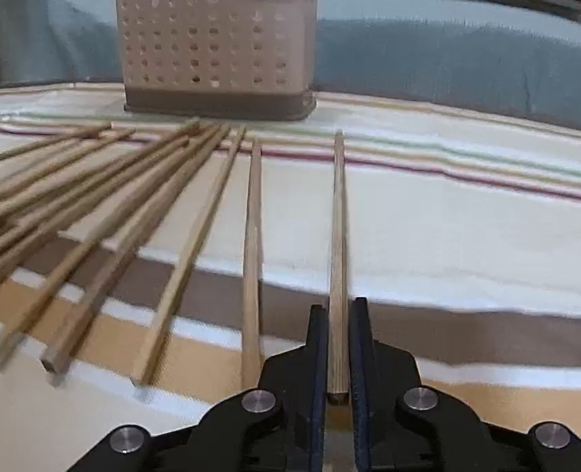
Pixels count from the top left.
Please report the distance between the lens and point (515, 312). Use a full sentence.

Looking through the camera, point (515, 312) is about 6.2 in away.

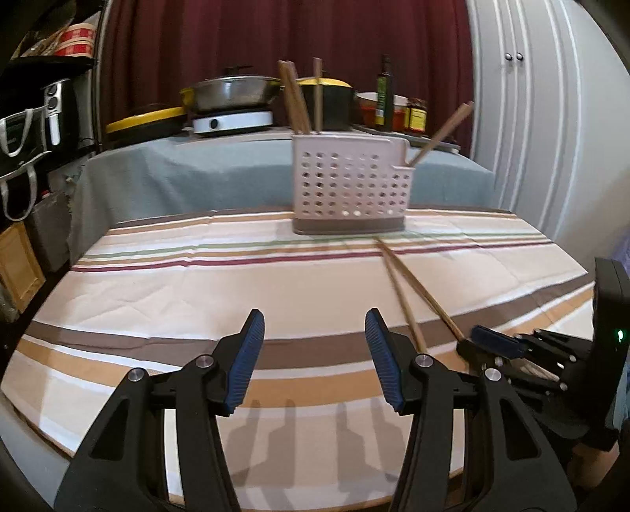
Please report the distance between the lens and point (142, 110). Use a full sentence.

Looking through the camera, point (142, 110) is about 23.1 in away.

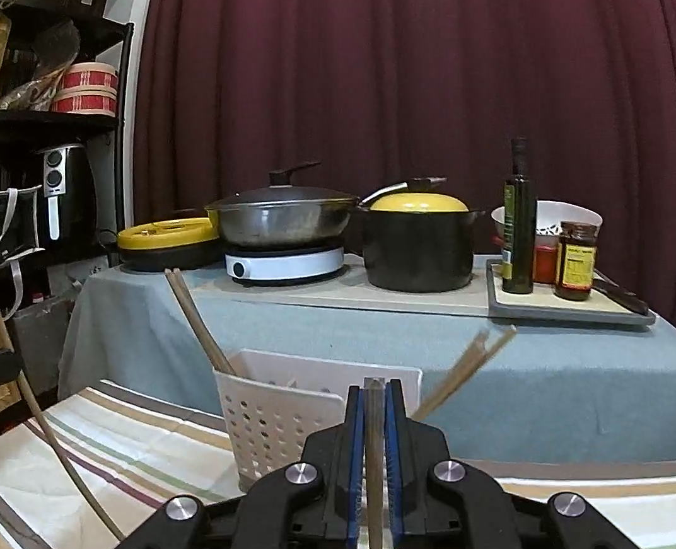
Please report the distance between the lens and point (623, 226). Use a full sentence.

Looking through the camera, point (623, 226) is about 31.0 in away.

